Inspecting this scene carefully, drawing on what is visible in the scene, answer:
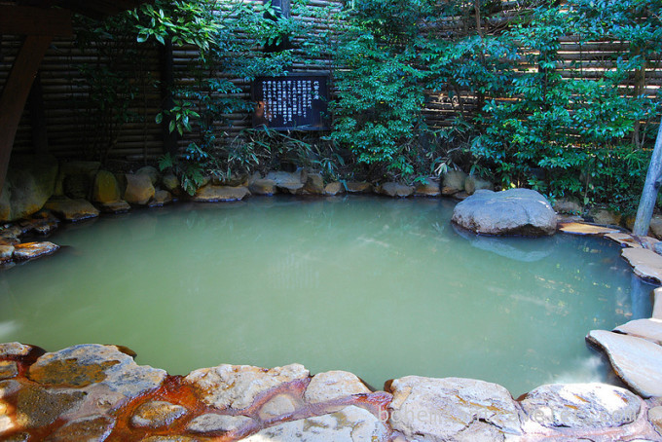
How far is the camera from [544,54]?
19.1ft

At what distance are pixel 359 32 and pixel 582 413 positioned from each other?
20.5 feet

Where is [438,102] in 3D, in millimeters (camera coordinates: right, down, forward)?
(1822, -2003, 7676)

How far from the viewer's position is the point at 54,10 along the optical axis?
3006 mm

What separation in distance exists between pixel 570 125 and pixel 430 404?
15.8ft

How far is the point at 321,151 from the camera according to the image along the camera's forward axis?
24.7ft

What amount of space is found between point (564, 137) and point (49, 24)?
5.59 meters

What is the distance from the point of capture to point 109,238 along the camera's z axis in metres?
4.90

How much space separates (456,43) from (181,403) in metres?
6.25

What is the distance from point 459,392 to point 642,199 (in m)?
4.04

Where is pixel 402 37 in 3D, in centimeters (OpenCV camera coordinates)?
(112, -288, 711)

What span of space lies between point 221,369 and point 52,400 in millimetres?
774

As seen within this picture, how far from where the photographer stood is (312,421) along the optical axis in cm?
196

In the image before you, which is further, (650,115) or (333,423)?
(650,115)

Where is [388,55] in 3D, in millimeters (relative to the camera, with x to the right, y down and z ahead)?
(873, -2501, 6828)

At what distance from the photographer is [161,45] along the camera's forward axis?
21.9 ft

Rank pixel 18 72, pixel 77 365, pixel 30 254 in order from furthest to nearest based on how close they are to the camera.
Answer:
1. pixel 30 254
2. pixel 18 72
3. pixel 77 365

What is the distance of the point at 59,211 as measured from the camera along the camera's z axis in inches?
212

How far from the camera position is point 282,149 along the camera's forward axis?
7.27m

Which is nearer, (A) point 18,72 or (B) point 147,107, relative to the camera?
(A) point 18,72

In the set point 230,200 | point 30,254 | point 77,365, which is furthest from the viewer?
point 230,200

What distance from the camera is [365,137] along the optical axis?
6.76 metres

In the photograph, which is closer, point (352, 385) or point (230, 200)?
point (352, 385)
